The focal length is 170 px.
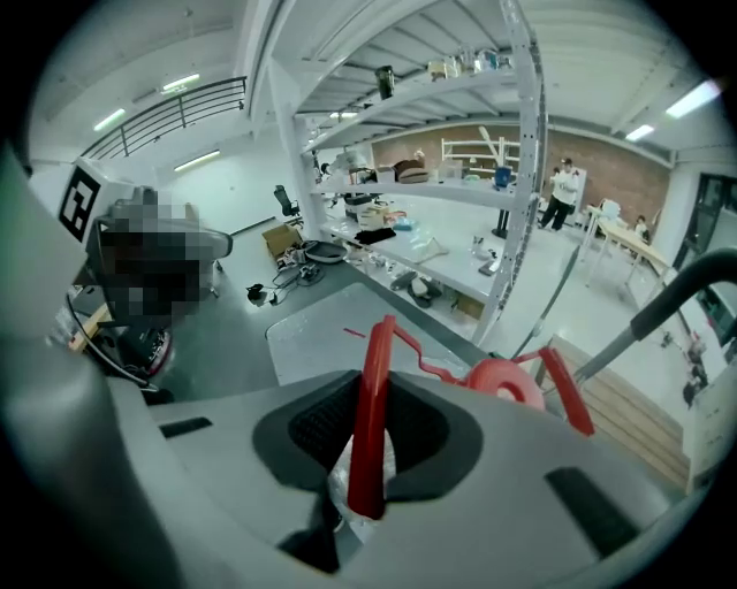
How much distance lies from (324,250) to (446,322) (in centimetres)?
141.1

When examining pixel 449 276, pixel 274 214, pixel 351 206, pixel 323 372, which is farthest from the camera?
pixel 274 214

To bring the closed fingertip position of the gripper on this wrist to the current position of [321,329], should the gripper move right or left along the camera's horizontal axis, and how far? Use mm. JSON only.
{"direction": "left", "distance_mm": 236}

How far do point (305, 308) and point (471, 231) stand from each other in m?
2.937

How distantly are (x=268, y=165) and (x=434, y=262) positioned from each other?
5.765 metres

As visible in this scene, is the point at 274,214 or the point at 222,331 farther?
the point at 274,214

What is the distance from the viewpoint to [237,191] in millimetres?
3866

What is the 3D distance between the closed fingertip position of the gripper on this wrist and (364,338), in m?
0.683

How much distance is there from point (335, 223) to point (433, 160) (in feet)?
19.149

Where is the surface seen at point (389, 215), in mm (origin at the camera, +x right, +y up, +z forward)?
(185, 692, 1554)

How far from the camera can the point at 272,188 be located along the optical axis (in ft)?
14.541

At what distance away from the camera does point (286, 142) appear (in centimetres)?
138.0

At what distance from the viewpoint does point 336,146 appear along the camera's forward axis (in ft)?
5.163

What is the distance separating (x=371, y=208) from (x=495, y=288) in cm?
148.4

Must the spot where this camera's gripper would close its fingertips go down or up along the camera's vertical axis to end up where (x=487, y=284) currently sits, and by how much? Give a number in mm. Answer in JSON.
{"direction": "up", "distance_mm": 74}

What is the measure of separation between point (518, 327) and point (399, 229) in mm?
1324

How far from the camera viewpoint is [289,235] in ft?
6.571

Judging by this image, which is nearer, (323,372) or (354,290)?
(323,372)

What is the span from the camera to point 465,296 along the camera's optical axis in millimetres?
1094

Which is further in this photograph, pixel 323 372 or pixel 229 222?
pixel 229 222

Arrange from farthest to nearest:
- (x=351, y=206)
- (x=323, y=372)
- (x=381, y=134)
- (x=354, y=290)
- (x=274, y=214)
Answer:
1. (x=274, y=214)
2. (x=351, y=206)
3. (x=381, y=134)
4. (x=354, y=290)
5. (x=323, y=372)

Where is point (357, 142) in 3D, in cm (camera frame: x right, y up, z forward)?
(-13.4, 157.9, 153.1)

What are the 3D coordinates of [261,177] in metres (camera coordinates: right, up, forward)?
(-3.182, 3.284, 4.103)

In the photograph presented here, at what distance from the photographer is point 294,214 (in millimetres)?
4328

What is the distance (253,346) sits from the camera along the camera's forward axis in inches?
41.02

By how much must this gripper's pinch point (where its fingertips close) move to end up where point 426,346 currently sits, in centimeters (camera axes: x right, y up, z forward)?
(24.5, -19.1, 58.5)

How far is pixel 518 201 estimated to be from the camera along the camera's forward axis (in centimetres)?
42.7
